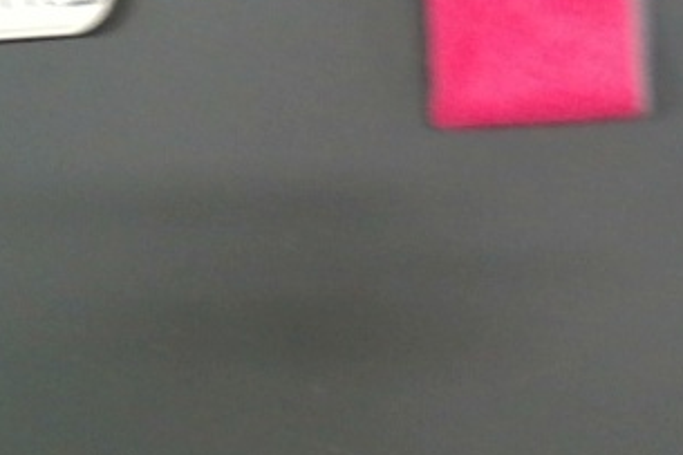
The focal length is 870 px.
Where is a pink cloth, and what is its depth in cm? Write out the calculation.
Location: (538, 36)
Opposite edges: (425, 20), (640, 8)
Span in the image = √((640 − 425)² + (20 − 8)²) = 215 px
True span ≈ 12.0 cm
Depth = focal length × true span ÷ span in the image = 870 × 12.0 ÷ 215 = 48.6 cm
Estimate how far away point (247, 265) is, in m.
0.557
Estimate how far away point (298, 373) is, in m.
0.570
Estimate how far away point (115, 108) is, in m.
0.544
